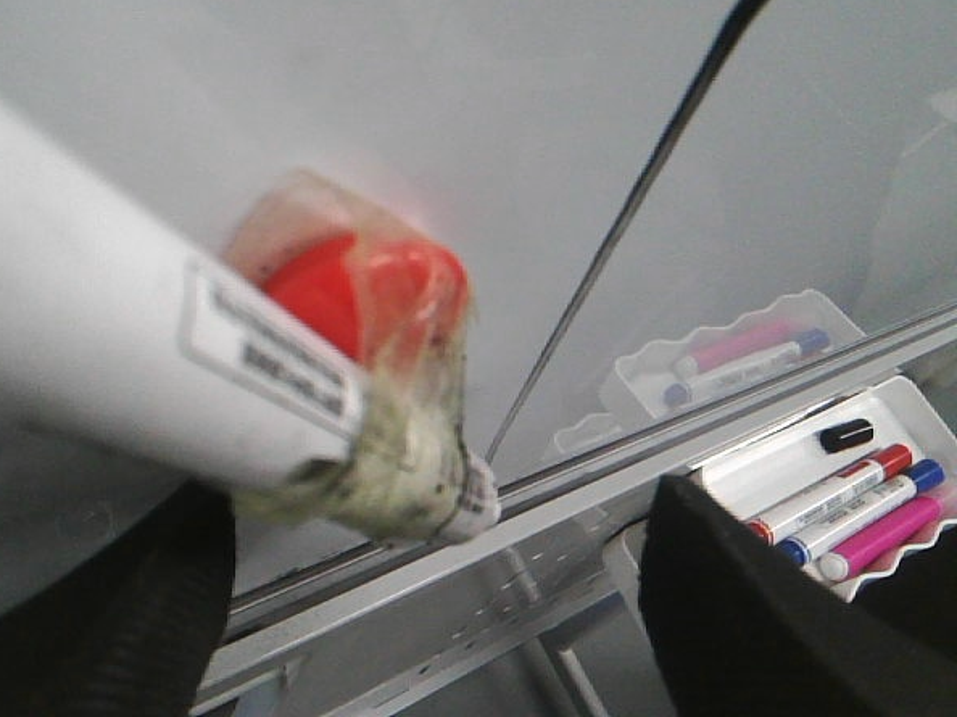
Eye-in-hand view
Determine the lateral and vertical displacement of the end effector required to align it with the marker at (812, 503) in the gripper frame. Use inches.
The gripper should go 8 inches right and 8 inches down.

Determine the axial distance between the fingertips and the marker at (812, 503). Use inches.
11 inches ahead.

